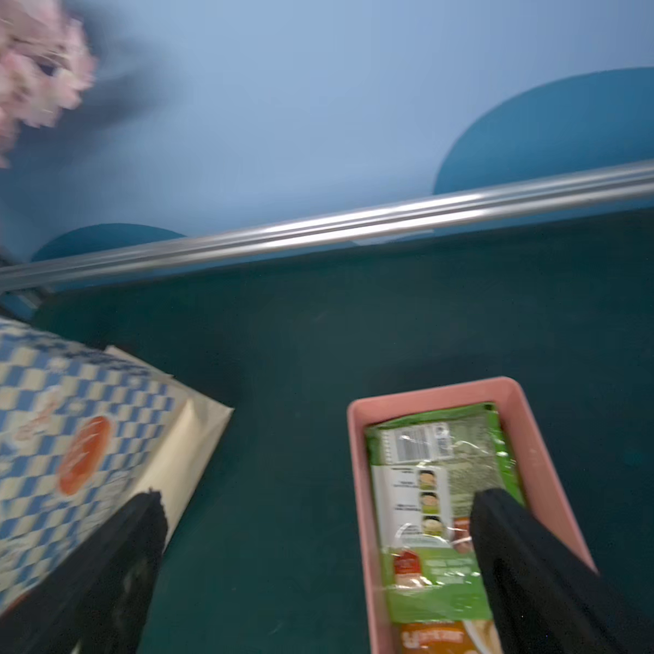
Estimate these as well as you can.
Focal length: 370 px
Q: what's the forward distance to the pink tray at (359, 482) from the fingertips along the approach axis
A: Approx. 0.166 m.
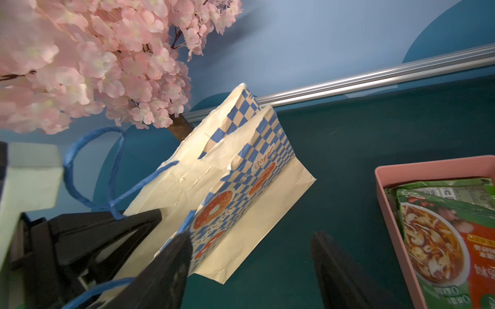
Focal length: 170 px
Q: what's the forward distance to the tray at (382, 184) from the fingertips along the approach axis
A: Approx. 0.205 m.
